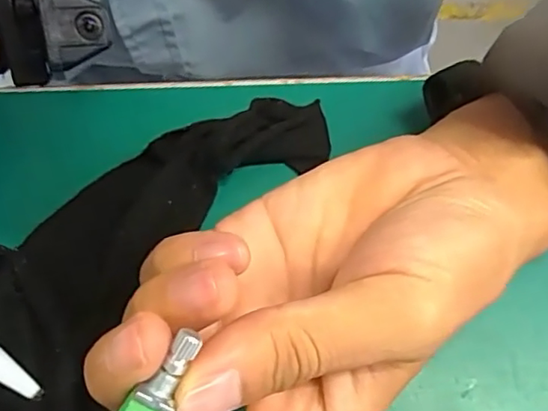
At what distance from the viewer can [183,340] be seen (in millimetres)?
123

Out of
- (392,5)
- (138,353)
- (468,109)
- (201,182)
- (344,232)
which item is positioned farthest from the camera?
(392,5)

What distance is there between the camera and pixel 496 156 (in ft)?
0.622

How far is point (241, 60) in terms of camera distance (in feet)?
1.164

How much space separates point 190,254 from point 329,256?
56mm

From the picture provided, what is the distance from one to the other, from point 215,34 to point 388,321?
242mm

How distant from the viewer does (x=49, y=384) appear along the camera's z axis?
0.194 m

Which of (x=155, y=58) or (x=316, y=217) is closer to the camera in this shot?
(x=316, y=217)

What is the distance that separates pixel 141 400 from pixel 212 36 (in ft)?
0.843

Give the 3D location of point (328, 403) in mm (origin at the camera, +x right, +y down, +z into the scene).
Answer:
(16, 58, 161)

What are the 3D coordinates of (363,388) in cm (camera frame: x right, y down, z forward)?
(2.6, 5.4, 16.1)

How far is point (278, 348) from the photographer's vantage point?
13.3 cm

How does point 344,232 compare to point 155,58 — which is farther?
point 155,58

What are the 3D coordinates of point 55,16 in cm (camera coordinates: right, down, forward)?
(-9.0, -7.6, 24.6)

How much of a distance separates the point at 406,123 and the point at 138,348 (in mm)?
179

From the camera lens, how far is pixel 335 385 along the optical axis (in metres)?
0.160

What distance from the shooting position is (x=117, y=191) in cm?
22.8

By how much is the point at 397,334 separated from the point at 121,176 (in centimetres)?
13.8

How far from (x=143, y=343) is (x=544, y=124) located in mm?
146

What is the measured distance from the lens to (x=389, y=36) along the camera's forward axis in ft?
1.080

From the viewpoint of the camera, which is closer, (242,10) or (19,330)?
(19,330)

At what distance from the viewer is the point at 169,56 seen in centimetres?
34.0

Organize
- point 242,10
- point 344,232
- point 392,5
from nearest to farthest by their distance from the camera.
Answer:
1. point 344,232
2. point 392,5
3. point 242,10
